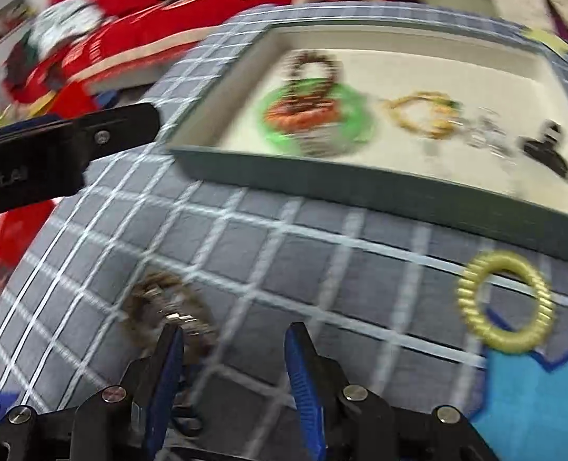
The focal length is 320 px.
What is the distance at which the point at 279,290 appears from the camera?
165 millimetres

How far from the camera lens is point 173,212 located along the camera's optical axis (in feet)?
0.710

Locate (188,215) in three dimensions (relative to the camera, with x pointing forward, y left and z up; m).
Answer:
(0.210, 0.064, 0.011)

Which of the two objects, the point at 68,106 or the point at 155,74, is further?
the point at 155,74

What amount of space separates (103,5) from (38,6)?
53.27 inches

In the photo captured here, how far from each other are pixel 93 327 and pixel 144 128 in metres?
0.134

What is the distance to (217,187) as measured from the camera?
8.62 inches

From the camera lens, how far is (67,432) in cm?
5.5

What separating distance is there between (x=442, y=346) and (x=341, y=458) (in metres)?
0.089

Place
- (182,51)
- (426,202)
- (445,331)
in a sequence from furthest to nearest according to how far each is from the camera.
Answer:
(182,51) > (426,202) > (445,331)

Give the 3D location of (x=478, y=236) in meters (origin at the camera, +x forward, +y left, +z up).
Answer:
(0.155, -0.108, -0.001)

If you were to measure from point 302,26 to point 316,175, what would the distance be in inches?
8.79

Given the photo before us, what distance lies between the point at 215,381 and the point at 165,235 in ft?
0.346

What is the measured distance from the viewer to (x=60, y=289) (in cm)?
20.1

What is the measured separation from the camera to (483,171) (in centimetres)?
17.5

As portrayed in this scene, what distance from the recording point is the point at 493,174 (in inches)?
6.79

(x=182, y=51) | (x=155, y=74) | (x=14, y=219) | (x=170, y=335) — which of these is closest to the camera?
(x=170, y=335)

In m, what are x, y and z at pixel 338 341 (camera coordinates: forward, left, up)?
(0.143, -0.026, -0.051)

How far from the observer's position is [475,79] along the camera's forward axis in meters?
0.233

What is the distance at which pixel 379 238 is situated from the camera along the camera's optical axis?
0.556 ft

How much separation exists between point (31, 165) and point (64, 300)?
0.175m

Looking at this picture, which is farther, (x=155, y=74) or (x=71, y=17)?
(x=71, y=17)

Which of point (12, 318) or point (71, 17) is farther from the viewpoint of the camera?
point (71, 17)
